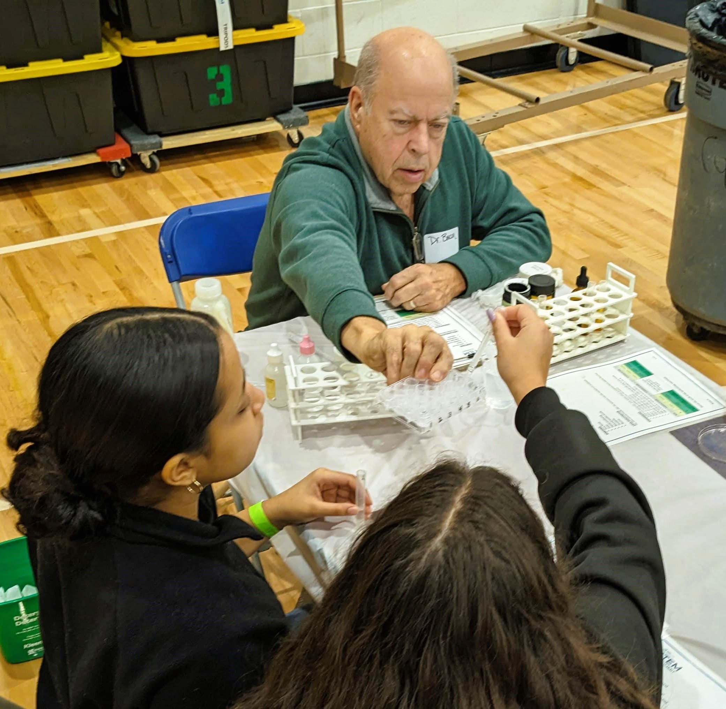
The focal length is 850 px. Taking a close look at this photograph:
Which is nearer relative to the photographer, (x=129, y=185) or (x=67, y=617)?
(x=67, y=617)

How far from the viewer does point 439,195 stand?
1.93m

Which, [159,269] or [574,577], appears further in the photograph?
[159,269]

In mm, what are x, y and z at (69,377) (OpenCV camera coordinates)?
(-344, 27, 999)

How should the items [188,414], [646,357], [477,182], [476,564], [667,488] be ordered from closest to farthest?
[476,564] < [188,414] < [667,488] < [646,357] < [477,182]

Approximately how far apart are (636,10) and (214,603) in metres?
5.04

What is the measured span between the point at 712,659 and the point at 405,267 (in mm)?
1127

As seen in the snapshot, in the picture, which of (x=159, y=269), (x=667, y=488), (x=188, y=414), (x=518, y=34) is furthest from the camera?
(x=518, y=34)

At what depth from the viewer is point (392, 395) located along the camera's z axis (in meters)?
1.39

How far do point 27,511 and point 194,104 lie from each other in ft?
11.3

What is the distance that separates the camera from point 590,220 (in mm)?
3721

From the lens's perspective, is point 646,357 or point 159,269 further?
point 159,269

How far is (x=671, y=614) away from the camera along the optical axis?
1067 millimetres

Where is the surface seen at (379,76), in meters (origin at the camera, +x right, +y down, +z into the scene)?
(0.03, -0.58, 1.77)

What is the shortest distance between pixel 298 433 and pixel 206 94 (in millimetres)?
3191

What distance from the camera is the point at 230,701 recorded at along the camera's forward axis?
1025mm

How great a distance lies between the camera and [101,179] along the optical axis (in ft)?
13.7

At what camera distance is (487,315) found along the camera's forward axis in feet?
5.42

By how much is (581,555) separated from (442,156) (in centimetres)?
119

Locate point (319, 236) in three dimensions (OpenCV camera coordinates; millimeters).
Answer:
(-85, -229, 1658)

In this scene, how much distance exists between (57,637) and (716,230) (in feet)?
7.48

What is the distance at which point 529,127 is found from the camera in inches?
183

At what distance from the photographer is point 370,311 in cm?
153
